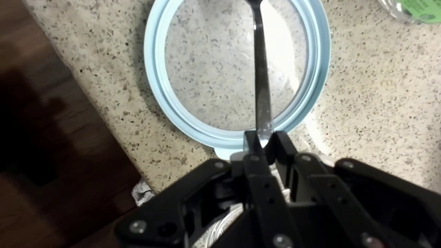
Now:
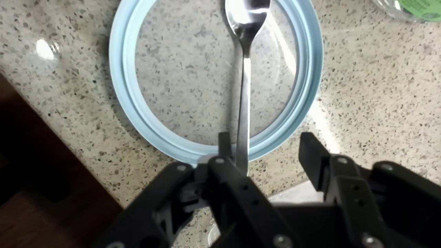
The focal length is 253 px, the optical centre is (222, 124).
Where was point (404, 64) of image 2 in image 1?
[400, 61]
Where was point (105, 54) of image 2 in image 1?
[139, 20]
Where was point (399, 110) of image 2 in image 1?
[392, 101]
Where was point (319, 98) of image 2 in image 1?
[325, 83]
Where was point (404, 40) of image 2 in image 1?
[401, 38]
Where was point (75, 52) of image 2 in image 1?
[112, 14]
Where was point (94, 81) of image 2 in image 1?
[126, 43]
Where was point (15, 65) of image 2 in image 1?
[55, 20]
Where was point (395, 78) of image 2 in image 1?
[391, 72]
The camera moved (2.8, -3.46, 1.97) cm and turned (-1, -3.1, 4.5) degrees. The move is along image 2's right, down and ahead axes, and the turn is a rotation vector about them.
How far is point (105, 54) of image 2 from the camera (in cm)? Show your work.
In image 1: (139, 20)
Lens distortion: small
With the camera's turn undone = (139, 20) rotated by (1, 3.1, -4.5) degrees = (145, 23)
Parallax in x = 145 - 105 = 40 px
Pixels from centre = 145 - 222 = -77 px
Depth = (focal length × move right - pixels from centre × move ahead) / parallax = (253 × 2.8 - (-77) × 1.97) / 40 = (708.4 - (-151.69)) / 40 = 860.09 / 40 = 21.5 cm
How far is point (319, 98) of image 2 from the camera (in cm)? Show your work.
In image 1: (325, 83)
Lens distortion: small
With the camera's turn undone = (325, 83) rotated by (1, 3.1, -4.5) degrees = (338, 69)
Parallax in y = 69 - 98 = -29 px
Pixels from centre = 69 - 124 = -55 px
Depth = (focal length × move down - pixels from centre × move ahead) / parallax = (253 × (-3.46) - (-55) × 1.97) / (-29) = (-875.38 - (-108.35)) / (-29) = -767.03 / (-29) = 26.4 cm
